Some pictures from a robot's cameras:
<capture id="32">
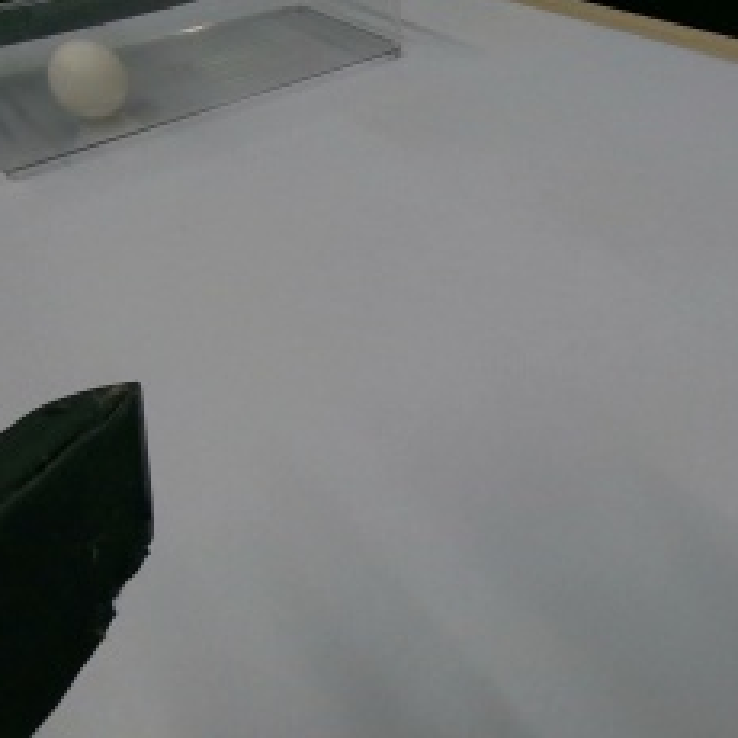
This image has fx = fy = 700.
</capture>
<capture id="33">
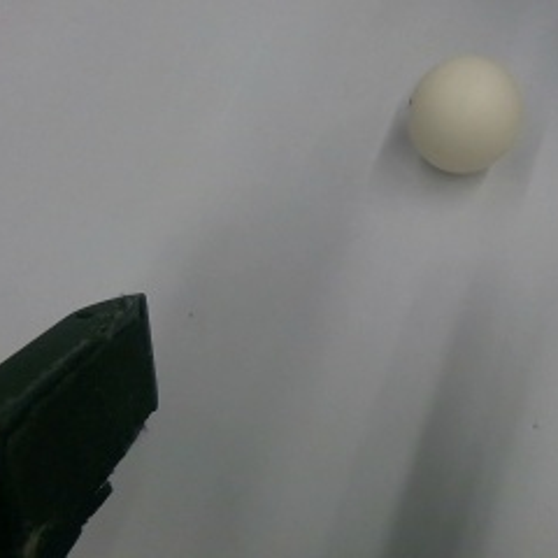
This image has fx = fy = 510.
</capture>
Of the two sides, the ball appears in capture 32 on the left.
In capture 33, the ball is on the right.
